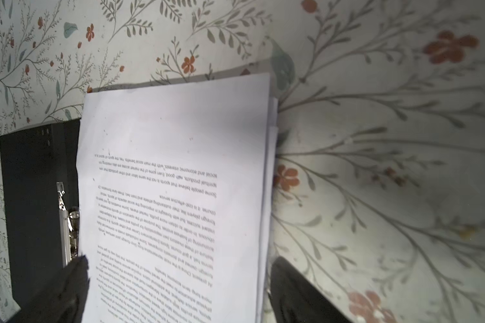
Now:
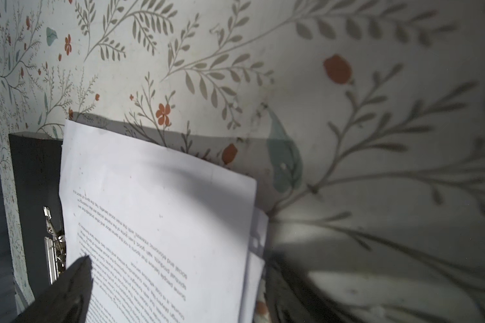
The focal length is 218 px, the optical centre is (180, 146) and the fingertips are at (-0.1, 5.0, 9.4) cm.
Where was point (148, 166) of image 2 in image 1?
[178, 102]
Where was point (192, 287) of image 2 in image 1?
[223, 181]
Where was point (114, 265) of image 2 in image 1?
[139, 209]
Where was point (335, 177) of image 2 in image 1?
[315, 68]
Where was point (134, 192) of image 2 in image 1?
[164, 130]
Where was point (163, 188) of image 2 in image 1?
[193, 115]
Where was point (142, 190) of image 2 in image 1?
[172, 125]
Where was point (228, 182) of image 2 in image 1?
[249, 84]
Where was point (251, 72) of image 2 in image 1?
[256, 18]
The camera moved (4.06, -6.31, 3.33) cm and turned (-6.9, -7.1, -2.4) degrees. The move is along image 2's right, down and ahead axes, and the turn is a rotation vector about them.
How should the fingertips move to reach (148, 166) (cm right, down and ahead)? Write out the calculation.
In image 1: (178, 102)
Lens distortion: small
Corrected for the turn = (178, 102) rotated by (6.9, 7.1, 2.4) degrees = (208, 74)
Parallax in y = 74 - 166 = -92 px
Pixels from centre = 74 - 146 = -72 px
Depth = (focal length * move down - pixels from centre * move ahead) / parallax = (218 * (-6.31) - (-72) * 3.33) / (-92) = (-1375.58 - (-239.76)) / (-92) = -1135.82 / (-92) = 12.3 cm
Right of the camera = (x - centre x) * depth / focal length = (148 - 180) * 12.3 / 218 = -1.8 cm
Down from the camera = (y - centre y) * depth / focal length = (166 - 146) * 12.3 / 218 = 1.1 cm
From the fingertips = (right, down, depth) - fingertips = (-1.8, 1.1, 12.3) - (-0.1, 5.0, 9.4) = (-1.7, -3.9, 2.9) cm
Would closing now pinch that exact spot? no
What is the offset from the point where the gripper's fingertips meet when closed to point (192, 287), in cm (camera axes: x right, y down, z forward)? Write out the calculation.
In image 1: (223, 181)
Lens distortion: small
Corrected for the turn = (223, 181) rotated by (6.9, 7.1, 2.4) degrees = (250, 157)
Parallax in y = 157 - 287 = -130 px
Pixels from centre = 157 - 146 = 11 px
Depth = (focal length * move down - pixels from centre * move ahead) / parallax = (218 * (-6.31) - 11 * 3.33) / (-130) = (-1375.58 - 36.63) / (-130) = -1412.21 / (-130) = 10.9 cm
Right of the camera ≈ 0.6 cm
Down from the camera ≈ 6.6 cm
From the fingertips = (right, down, depth) - fingertips = (0.6, 6.6, 10.9) - (-0.1, 5.0, 9.4) = (0.7, 1.6, 1.5) cm
Would closing now pinch that exact spot? no
